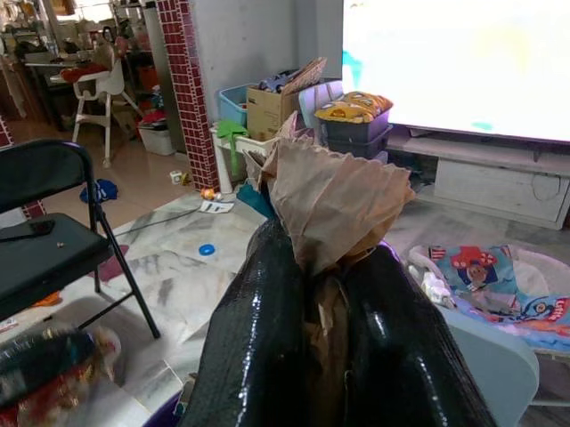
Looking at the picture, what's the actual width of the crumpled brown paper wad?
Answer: 2.3 cm
